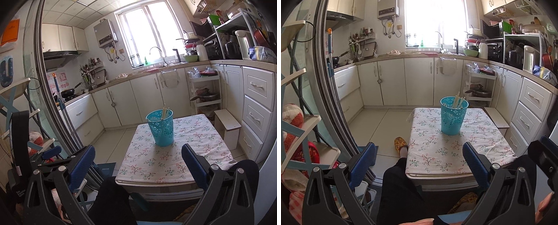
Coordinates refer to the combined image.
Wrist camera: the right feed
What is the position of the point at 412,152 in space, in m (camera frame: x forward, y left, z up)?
(0.417, 0.030, -0.164)

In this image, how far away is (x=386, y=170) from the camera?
1.286 feet

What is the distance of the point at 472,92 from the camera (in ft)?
3.62

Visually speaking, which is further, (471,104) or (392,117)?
(392,117)

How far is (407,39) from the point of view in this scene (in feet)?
5.01

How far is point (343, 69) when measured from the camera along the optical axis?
1.01 meters

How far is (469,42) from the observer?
1201mm

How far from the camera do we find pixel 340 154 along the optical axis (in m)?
0.43

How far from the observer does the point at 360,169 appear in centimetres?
7.2

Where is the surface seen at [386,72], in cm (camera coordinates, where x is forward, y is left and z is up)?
(129.9, 43.4, 51.8)

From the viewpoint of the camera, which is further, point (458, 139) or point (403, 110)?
point (403, 110)

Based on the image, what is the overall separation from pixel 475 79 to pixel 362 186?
5.179ft

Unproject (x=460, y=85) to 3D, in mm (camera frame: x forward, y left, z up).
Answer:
(1295, -538, 355)

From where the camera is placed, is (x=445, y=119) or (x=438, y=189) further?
(x=438, y=189)

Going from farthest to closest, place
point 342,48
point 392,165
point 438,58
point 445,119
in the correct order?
point 342,48 → point 438,58 → point 392,165 → point 445,119

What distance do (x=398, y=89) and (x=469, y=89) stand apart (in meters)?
0.90

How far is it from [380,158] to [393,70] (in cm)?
103.8

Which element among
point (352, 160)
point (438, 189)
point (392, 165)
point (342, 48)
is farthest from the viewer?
point (342, 48)

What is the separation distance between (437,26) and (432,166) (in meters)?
1.95

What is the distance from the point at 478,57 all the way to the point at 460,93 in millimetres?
583

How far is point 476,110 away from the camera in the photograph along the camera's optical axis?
0.69 m

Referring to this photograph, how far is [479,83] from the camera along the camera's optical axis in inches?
47.37

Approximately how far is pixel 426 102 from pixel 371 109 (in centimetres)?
85.4
